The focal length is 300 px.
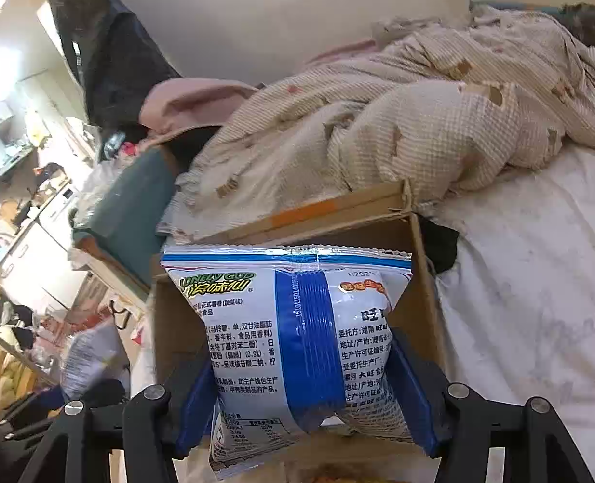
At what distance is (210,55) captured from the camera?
1.308m

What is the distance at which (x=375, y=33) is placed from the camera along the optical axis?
1.012 metres

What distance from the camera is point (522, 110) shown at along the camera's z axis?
30.5 cm

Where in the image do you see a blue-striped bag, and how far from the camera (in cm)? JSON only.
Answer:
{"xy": [292, 347], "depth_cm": 8.4}

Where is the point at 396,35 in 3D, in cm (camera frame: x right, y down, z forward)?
(38.0, -82.0, 92.0)

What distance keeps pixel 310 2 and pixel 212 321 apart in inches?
63.76

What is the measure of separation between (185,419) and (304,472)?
0.242m

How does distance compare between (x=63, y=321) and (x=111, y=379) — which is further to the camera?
(x=63, y=321)

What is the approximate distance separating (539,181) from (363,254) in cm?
42.5

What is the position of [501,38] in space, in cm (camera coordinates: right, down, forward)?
(37.4, -39.1, 35.8)

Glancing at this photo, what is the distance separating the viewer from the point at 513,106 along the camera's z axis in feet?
0.947

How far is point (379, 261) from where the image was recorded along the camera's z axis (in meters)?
0.107

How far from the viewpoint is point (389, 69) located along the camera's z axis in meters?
0.536

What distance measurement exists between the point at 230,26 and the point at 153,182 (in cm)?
104.4

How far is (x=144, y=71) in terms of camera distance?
2.814ft

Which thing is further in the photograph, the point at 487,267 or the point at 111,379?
the point at 487,267

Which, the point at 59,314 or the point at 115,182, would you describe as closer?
the point at 115,182

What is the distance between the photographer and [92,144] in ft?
8.347
